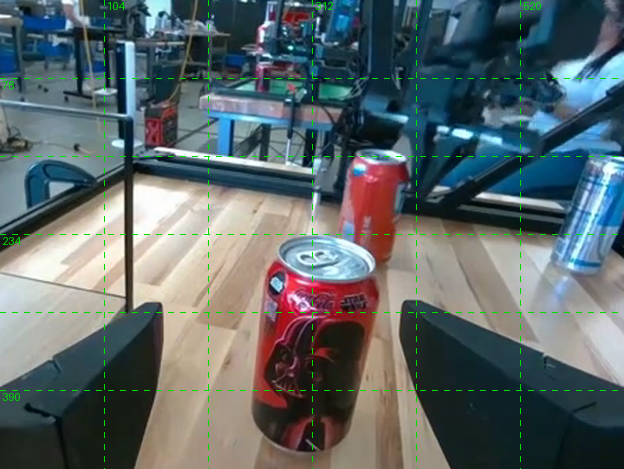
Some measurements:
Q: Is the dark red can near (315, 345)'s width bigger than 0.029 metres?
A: yes
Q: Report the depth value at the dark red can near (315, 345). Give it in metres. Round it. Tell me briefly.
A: In camera coordinates, the dark red can near (315, 345) has a depth of 0.24 metres.
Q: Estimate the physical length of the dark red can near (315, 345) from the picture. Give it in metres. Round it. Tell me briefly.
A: End to end, the dark red can near (315, 345) spans about 0.13 metres.
